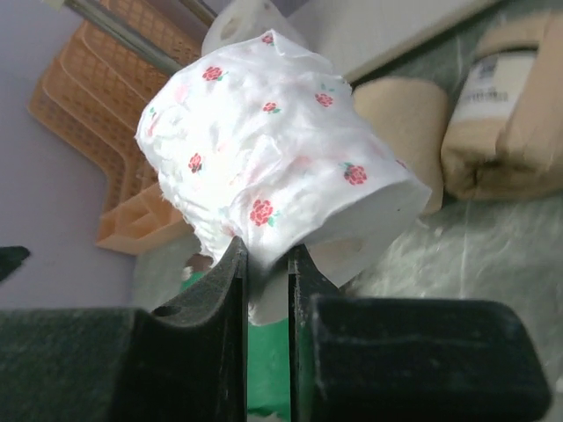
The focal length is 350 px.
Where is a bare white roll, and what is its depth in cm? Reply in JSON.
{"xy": [244, 19], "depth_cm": 41.9}
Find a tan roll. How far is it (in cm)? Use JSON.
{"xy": [503, 141], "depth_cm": 26.2}
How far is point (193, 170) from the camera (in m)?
0.155
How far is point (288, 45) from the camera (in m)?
0.173
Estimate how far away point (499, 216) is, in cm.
33.9
